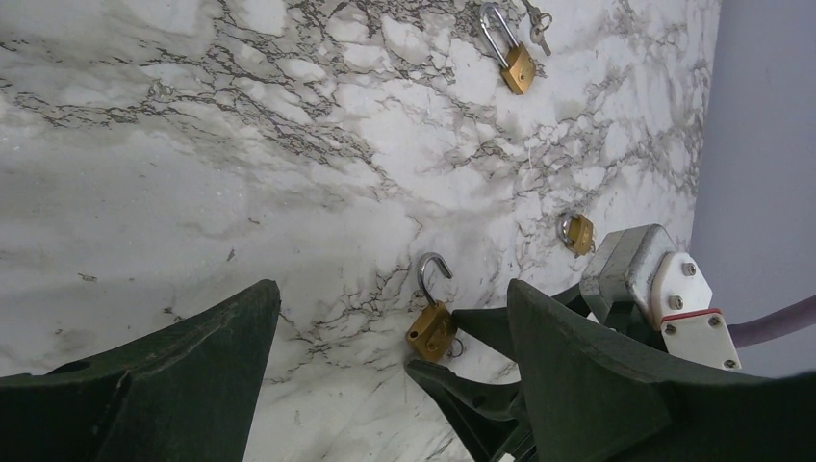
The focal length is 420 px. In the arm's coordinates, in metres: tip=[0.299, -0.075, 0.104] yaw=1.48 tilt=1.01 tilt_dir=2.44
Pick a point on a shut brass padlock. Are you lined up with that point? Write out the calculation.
Shut brass padlock: at (518, 67)
Spot straight below the gripper: (276, 257)
Offset right in the image ≈ 0.191 m
Offset up in the image ≈ 0.130 m
Image right, in the arm's axes = (cos(yaw), sin(yaw)) = (cos(1.48), sin(1.48)) = (0.091, 0.996)
Image up, in the arm's axes = (-sin(yaw), cos(yaw)) = (-0.996, 0.091)
Move = offset right · image right + offset up · image up = 0.191 · (0.091, 0.996) + 0.130 · (-0.996, 0.091) = (-0.112, 0.202) m
Goal = tip + move = (0.299, -0.075) + (-0.112, 0.202) = (0.187, 0.127) m
Distance to move = √((-0.112)² + 0.202²) = 0.231 m
Lined up (within 0.02 m)? 0.231 ≥ 0.02, so no
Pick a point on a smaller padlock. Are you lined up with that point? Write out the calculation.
Smaller padlock: at (577, 233)
Spot straight below the gripper: (276, 257)
Offset right in the image ≈ 0.317 m
Offset up in the image ≈ -0.007 m (measured parallel to the ground, though from here the point appears above the landing spot)
Image right, in the arm's axes = (cos(yaw), sin(yaw)) = (cos(1.48), sin(1.48)) = (0.091, 0.996)
Image up, in the arm's axes = (-sin(yaw), cos(yaw)) = (-0.996, 0.091)
Move = offset right · image right + offset up · image up = 0.317 · (0.091, 0.996) + (-0.007) · (-0.996, 0.091) = (0.036, 0.315) m
Goal = tip + move = (0.299, -0.075) + (0.036, 0.315) = (0.335, 0.240) m
Distance to move = √(0.036² + 0.315²) = 0.317 m
Lined up (within 0.02 m)? 0.317 ≥ 0.02, so no
